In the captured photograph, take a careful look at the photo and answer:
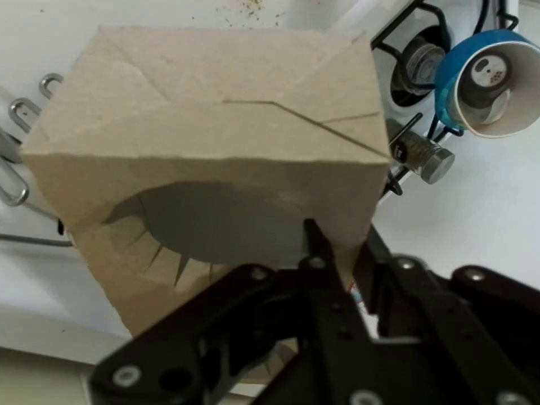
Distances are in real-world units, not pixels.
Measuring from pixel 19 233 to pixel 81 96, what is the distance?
166mm

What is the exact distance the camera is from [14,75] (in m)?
0.223

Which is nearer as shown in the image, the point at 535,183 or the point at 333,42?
the point at 333,42

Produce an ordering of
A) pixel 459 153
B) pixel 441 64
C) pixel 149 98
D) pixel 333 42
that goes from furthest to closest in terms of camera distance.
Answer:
pixel 459 153, pixel 441 64, pixel 333 42, pixel 149 98

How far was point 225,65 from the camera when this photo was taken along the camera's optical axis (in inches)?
5.74

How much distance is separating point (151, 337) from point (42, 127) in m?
0.072

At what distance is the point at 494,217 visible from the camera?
652 millimetres

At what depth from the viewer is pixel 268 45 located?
0.509 feet

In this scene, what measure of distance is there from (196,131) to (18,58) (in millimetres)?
158

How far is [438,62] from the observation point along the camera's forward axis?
49.1 cm

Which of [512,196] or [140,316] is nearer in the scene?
[140,316]

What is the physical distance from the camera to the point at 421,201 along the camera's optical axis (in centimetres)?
63.6

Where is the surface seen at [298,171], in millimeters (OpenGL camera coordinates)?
(8, 9, -121)

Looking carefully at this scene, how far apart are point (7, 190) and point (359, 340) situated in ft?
0.773

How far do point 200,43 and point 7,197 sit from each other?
0.164 meters

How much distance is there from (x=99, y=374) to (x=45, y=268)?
0.217 metres

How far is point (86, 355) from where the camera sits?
0.292m

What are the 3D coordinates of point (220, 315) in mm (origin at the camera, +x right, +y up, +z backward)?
(-12, -28, -101)

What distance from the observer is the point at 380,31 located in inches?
16.32

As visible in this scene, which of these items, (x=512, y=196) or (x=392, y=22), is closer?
(x=392, y=22)

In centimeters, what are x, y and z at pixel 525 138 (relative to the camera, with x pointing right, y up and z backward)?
(38.9, 9.8, -64.0)

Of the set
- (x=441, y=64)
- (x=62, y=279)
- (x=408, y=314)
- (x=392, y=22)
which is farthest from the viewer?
(x=441, y=64)

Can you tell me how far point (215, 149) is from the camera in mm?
119
